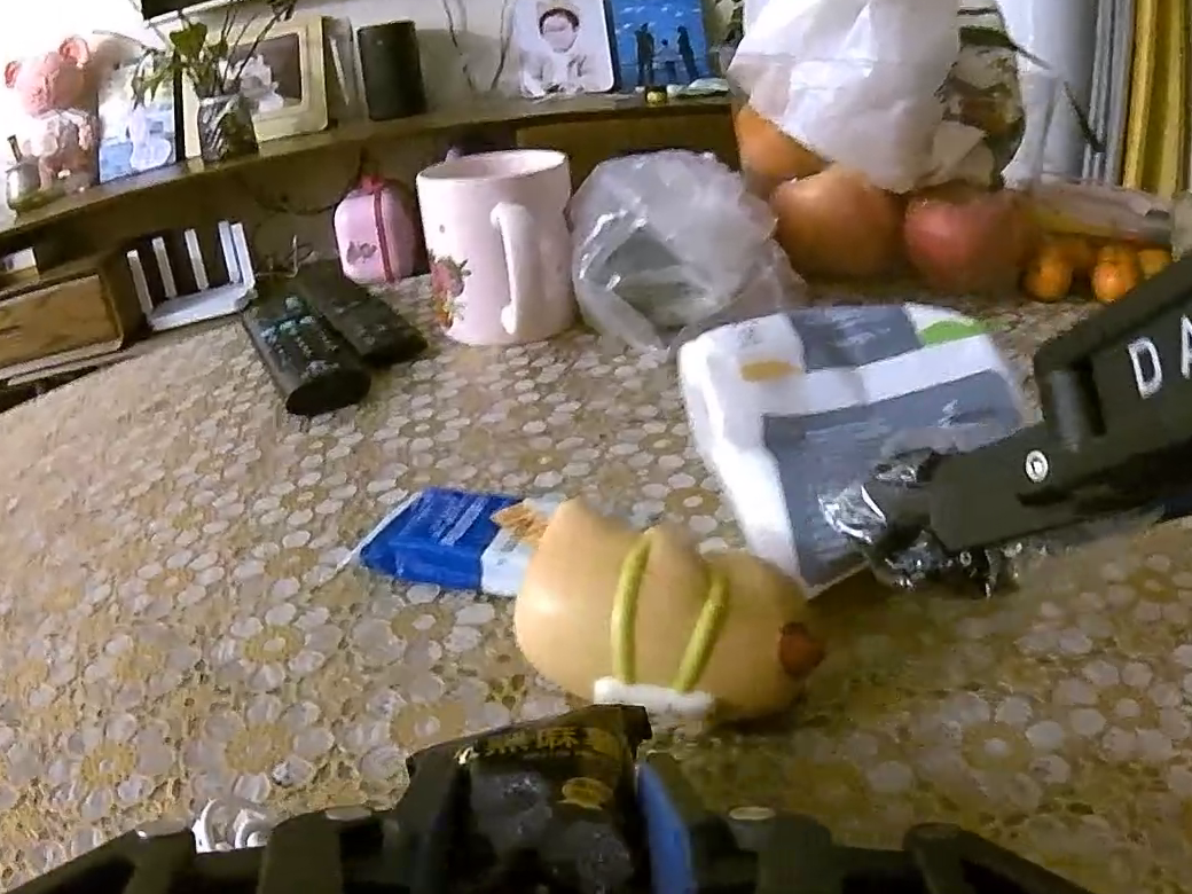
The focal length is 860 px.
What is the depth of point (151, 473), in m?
0.38
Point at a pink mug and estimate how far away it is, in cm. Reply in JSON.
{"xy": [496, 230], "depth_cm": 40.6}
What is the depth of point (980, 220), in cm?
44.1
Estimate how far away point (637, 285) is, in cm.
40.3
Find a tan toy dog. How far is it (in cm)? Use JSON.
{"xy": [624, 613], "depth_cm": 19.4}
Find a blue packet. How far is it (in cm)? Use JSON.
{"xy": [445, 535], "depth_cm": 28.0}
